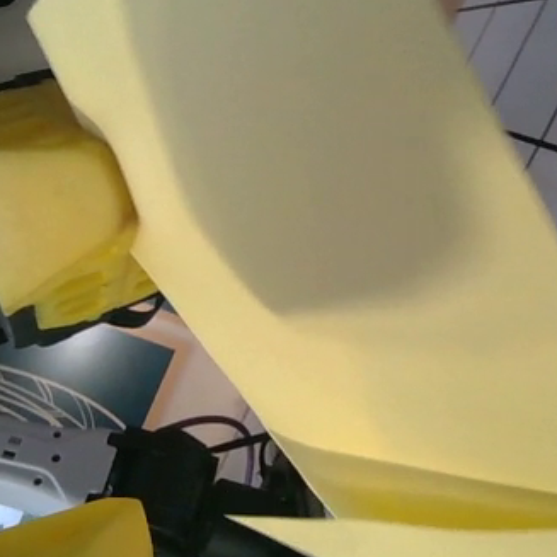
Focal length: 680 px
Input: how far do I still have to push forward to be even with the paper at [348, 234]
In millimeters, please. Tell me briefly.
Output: The gripper's remaining advance to be level with the paper at [348, 234] is 7 millimeters.
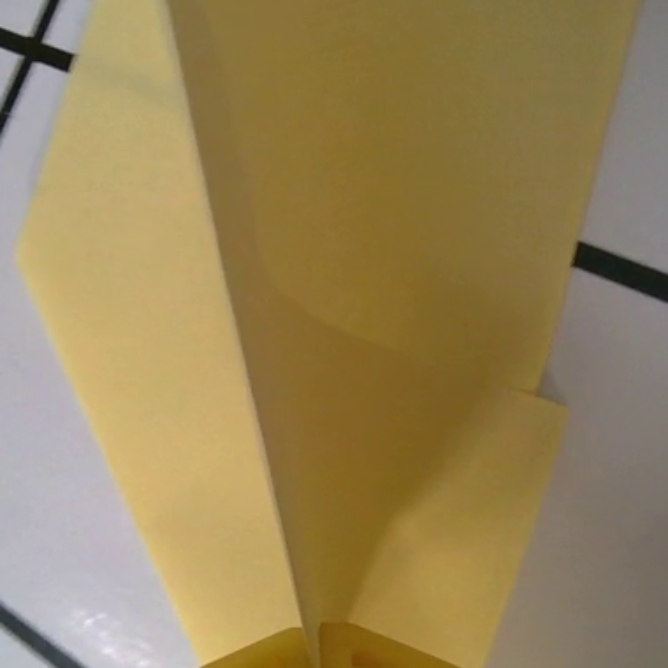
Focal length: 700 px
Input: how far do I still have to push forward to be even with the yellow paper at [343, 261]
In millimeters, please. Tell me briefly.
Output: The gripper's remaining advance to be level with the yellow paper at [343, 261] is 43 millimeters.
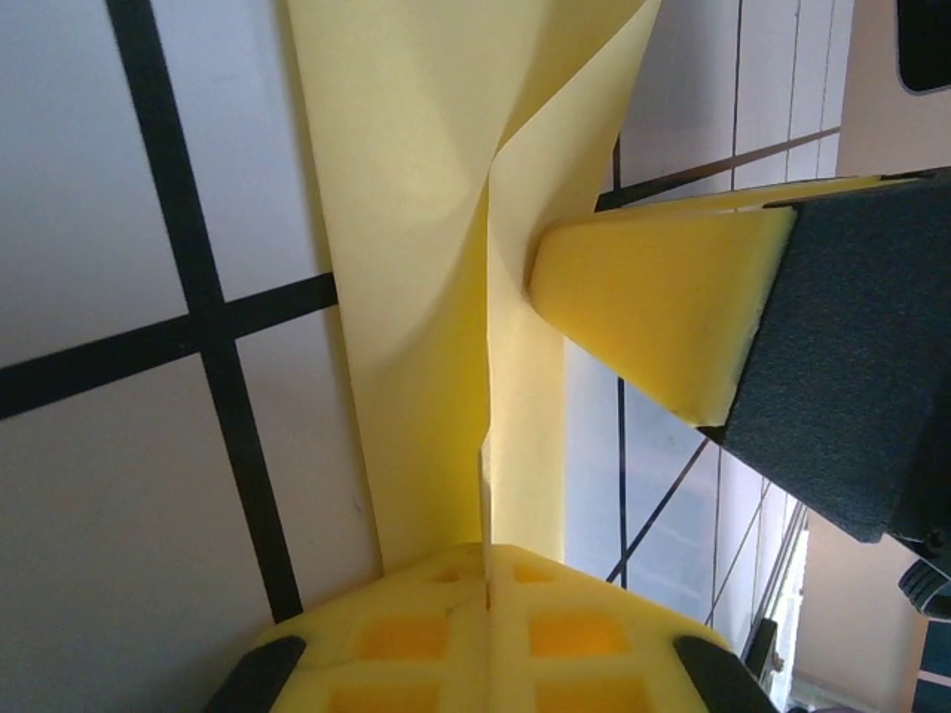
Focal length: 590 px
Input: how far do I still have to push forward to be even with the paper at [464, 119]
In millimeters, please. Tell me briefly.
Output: The gripper's remaining advance to be level with the paper at [464, 119] is 22 millimeters.
